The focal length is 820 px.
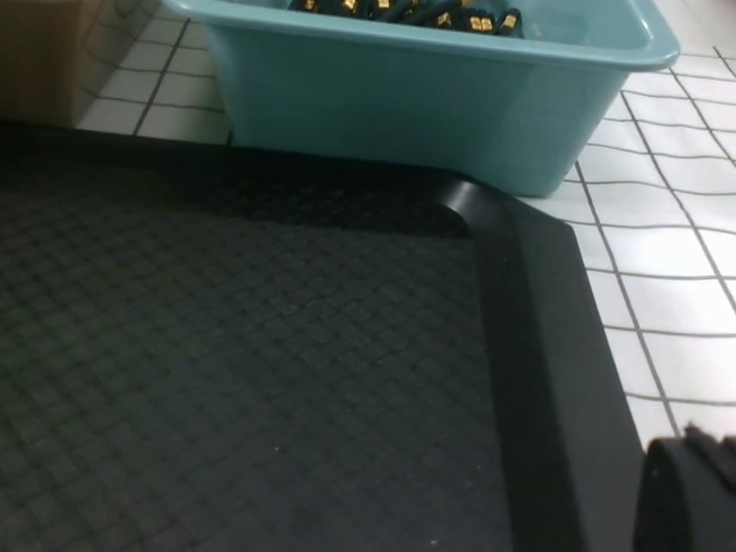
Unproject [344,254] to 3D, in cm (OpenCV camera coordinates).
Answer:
(-1.0, -0.9, 36.1)

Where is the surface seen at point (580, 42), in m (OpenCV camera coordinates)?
(0.124, -0.137, 0.477)

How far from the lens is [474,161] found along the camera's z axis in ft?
1.325

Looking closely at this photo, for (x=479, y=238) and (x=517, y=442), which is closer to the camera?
(x=517, y=442)

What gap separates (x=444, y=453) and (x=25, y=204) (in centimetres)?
21.7

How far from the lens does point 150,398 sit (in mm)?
285

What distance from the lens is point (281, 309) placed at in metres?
0.328

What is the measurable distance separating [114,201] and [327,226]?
0.095 meters

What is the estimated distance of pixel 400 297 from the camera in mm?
341

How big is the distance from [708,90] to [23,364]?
465 mm

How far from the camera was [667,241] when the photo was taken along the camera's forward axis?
1.309 ft

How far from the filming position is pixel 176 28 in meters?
0.547

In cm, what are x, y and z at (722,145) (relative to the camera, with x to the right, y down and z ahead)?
(21.4, -7.9, 48.8)

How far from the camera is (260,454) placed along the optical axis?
270 millimetres

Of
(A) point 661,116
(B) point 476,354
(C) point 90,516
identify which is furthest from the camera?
(A) point 661,116

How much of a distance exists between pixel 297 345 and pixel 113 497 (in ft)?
0.289

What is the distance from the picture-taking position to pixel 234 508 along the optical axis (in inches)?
9.93

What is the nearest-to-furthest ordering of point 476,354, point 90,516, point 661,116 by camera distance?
1. point 90,516
2. point 476,354
3. point 661,116

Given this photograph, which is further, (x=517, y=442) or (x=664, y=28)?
(x=664, y=28)

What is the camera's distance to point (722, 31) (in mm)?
649

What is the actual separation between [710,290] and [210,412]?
23.1 centimetres

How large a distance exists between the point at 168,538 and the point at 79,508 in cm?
2.9
